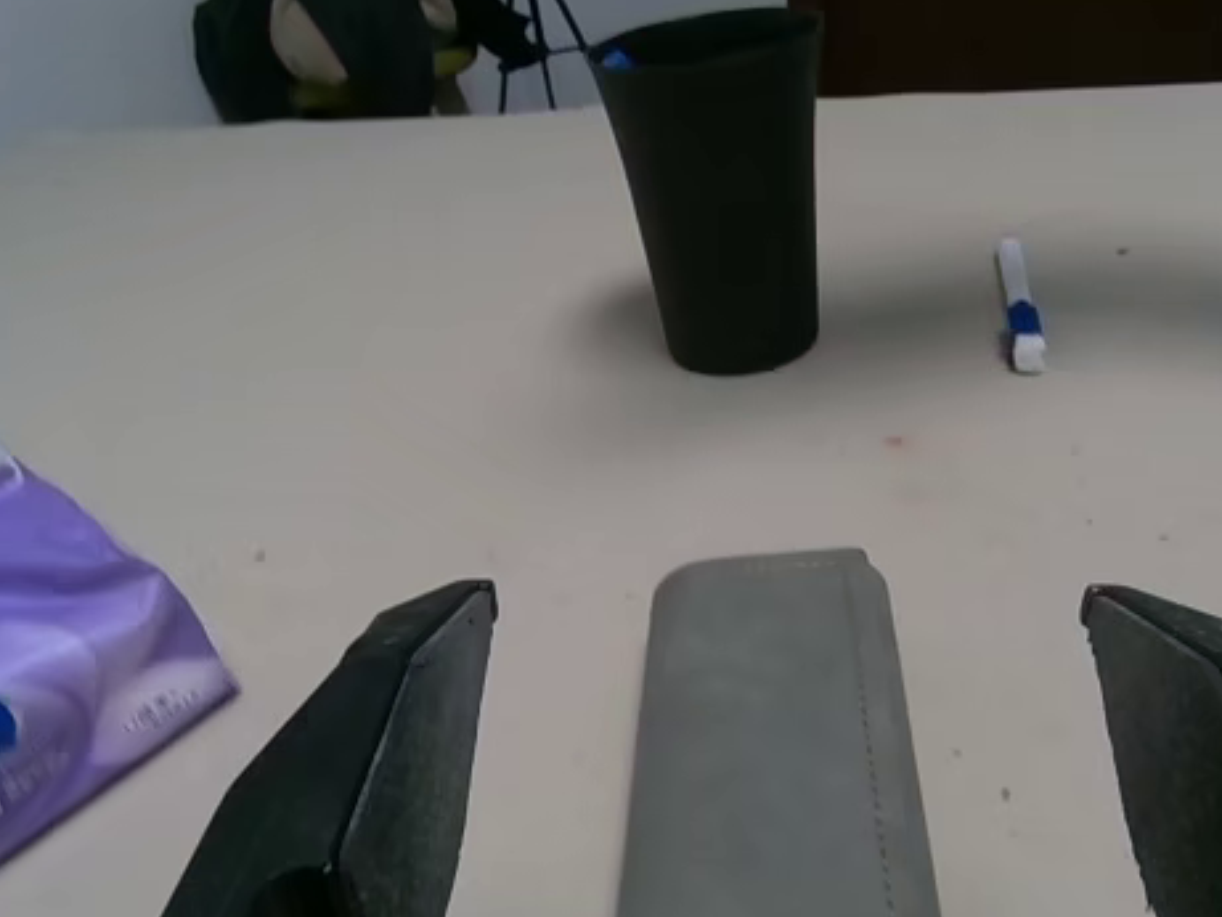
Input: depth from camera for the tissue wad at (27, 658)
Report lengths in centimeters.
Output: 23.5
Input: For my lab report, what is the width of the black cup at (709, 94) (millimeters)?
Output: 62
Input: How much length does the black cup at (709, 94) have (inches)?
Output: 5.1
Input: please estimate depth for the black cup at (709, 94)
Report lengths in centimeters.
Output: 32.1
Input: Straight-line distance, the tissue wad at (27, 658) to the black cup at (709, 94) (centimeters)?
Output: 24.2
